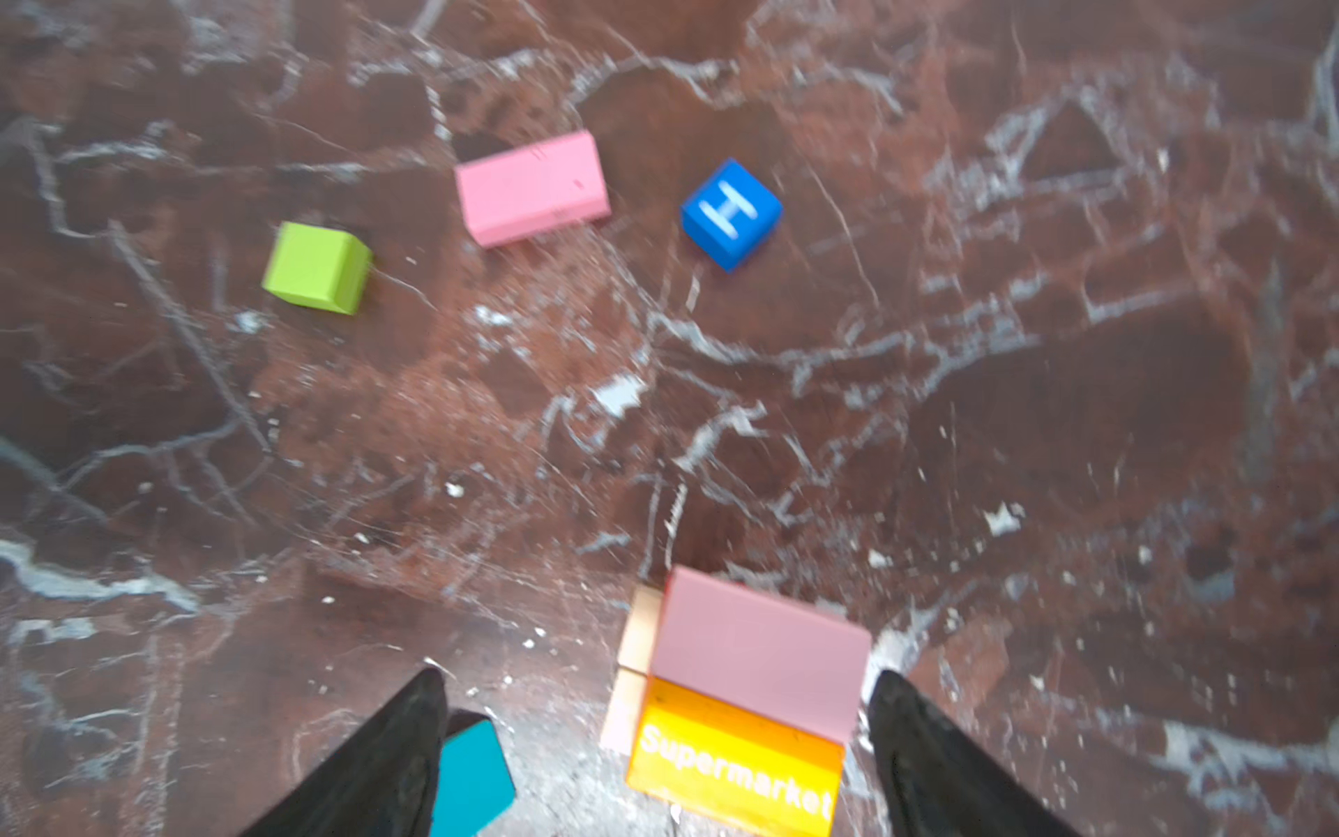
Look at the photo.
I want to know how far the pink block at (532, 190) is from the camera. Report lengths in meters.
0.202 m.

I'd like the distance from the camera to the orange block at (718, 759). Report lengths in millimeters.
135 mm.

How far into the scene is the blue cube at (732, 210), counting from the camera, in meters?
0.195 m.

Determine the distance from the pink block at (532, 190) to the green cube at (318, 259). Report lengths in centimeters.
9.6 cm.

